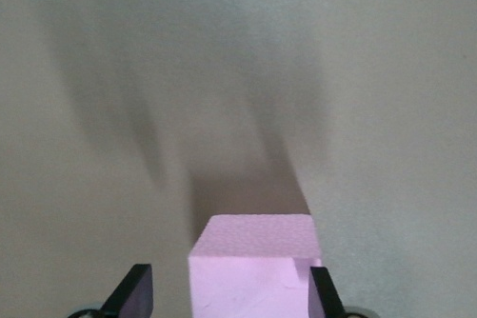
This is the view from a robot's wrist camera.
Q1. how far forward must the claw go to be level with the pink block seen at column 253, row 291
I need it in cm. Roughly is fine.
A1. 1cm forward.

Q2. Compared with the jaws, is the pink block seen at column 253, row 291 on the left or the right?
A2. Right, judging by the image.

